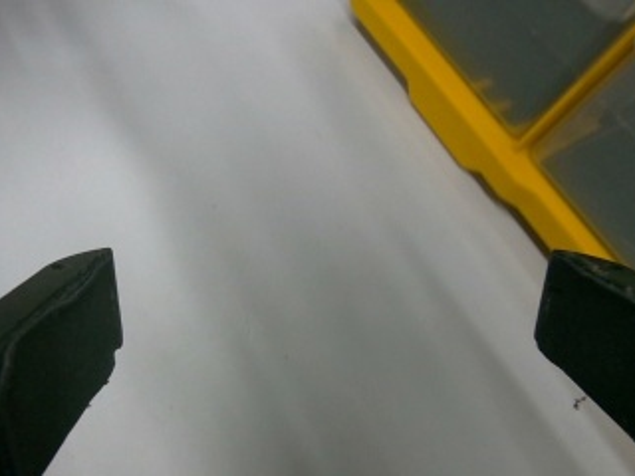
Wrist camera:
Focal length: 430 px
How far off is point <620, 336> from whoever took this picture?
7.5 cm
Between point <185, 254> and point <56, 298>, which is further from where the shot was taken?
point <185, 254>
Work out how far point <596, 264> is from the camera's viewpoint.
8.3 cm
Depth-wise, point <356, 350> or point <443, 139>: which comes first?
point <356, 350>
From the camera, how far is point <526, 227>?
22.2 cm
